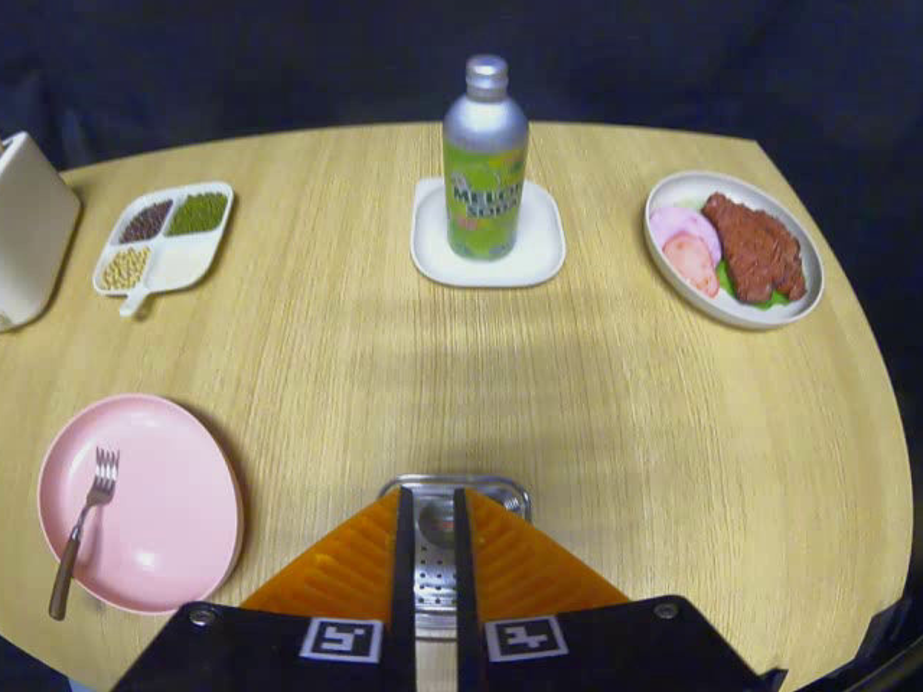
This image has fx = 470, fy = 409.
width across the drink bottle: 5.6 cm
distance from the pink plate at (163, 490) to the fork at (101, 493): 6.7 cm
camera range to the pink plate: 29.5 cm
